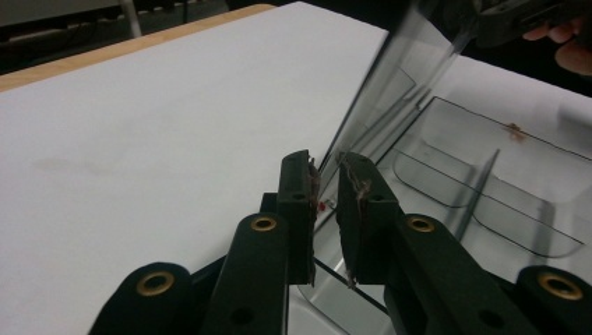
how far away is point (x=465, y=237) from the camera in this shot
19.9 centimeters
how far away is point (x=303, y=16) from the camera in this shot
49.1 centimeters
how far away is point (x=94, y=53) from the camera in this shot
34.9 centimeters
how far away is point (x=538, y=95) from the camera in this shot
35.7 centimeters
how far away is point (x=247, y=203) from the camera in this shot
20.7 centimeters
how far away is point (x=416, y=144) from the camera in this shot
26.8 centimeters
